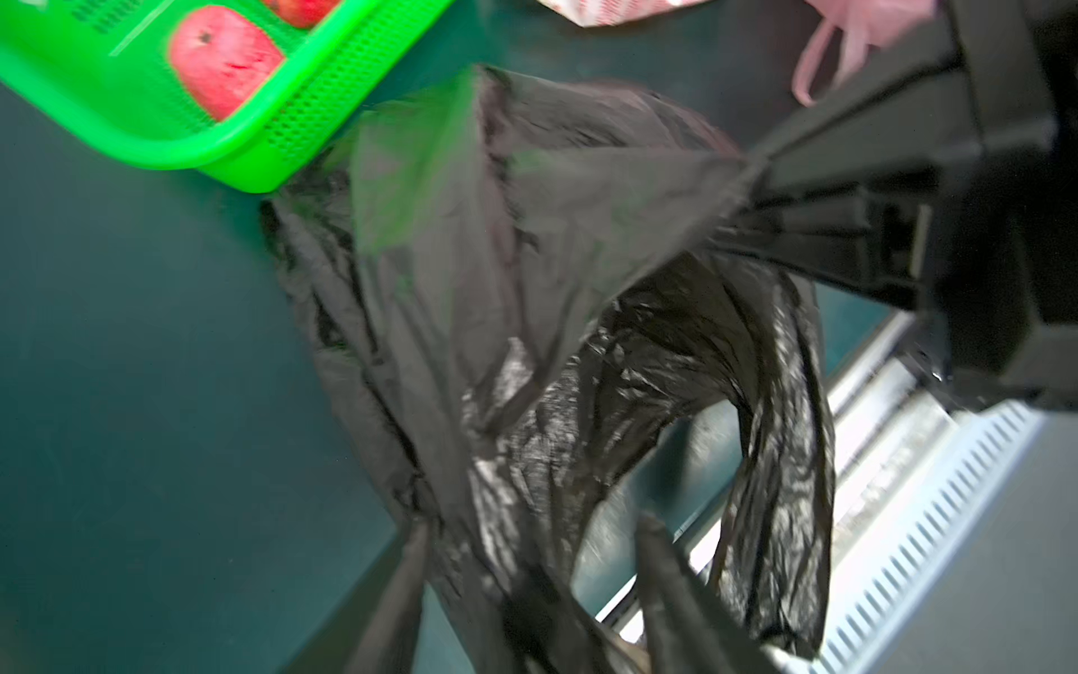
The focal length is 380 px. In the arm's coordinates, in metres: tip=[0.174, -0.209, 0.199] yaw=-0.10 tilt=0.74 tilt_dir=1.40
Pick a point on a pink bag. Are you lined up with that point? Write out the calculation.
Pink bag: at (873, 22)
Where the gripper would land, going straight down: (518, 472)
Offset right in the image ≈ 0.288 m
Offset up in the image ≈ 0.327 m
Image right, in the arm's axes = (cos(yaw), sin(yaw)) = (cos(-0.10), sin(-0.10)) = (0.995, -0.100)
Image up, in the arm's axes = (-sin(yaw), cos(yaw)) = (0.100, 0.995)
Move = offset right × image right + offset up × image up = 0.288 × (0.995, -0.100) + 0.327 × (0.100, 0.995) = (0.319, 0.297) m
New position = tip + move = (0.174, -0.209) + (0.319, 0.297) = (0.493, 0.088) m
Distance to move = √(0.319² + 0.297²) = 0.436 m
Lined up (within 0.02 m)? 0.436 ≥ 0.02, so no
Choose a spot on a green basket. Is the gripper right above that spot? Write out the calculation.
Green basket: at (274, 136)
Where the gripper would land, going straight down: (518, 472)
Offset right in the image ≈ -0.169 m
Offset up in the image ≈ 0.210 m
Image right, in the arm's axes = (cos(yaw), sin(yaw)) = (cos(-0.10), sin(-0.10)) = (0.995, -0.100)
Image up, in the arm's axes = (-sin(yaw), cos(yaw)) = (0.100, 0.995)
Move = offset right × image right + offset up × image up = -0.169 × (0.995, -0.100) + 0.210 × (0.100, 0.995) = (-0.147, 0.226) m
New position = tip + move = (0.174, -0.209) + (-0.147, 0.226) = (0.027, 0.017) m
Distance to move = √((-0.147)² + 0.226²) = 0.270 m
Lined up (within 0.02 m)? 0.270 ≥ 0.02, so no
